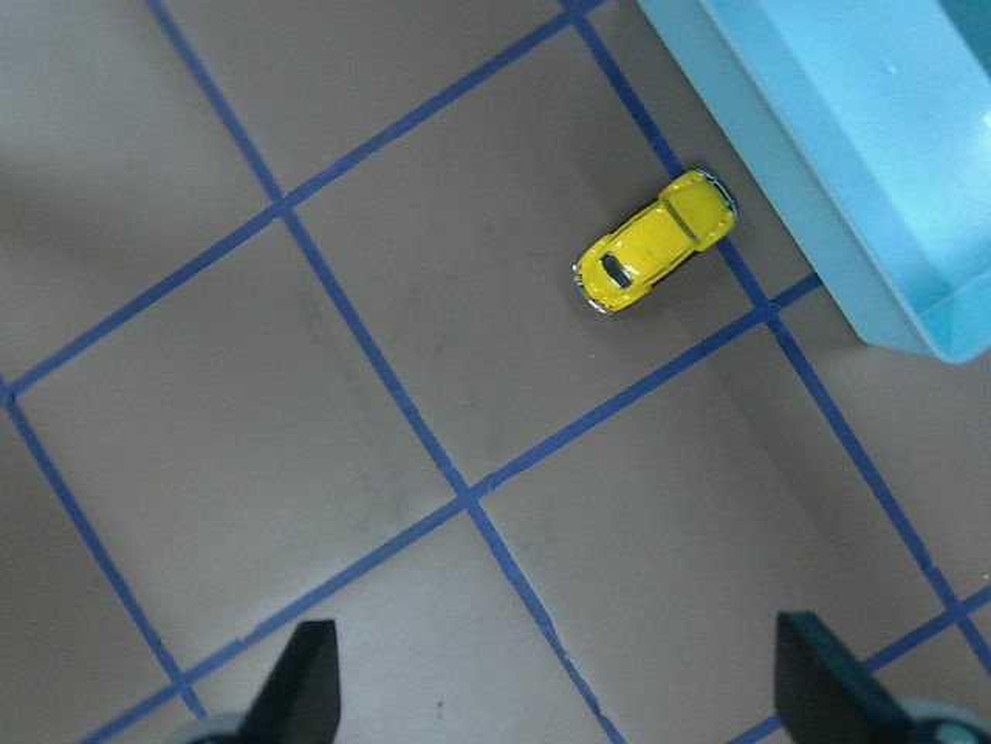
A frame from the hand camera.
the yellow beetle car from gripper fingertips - 35 centimetres
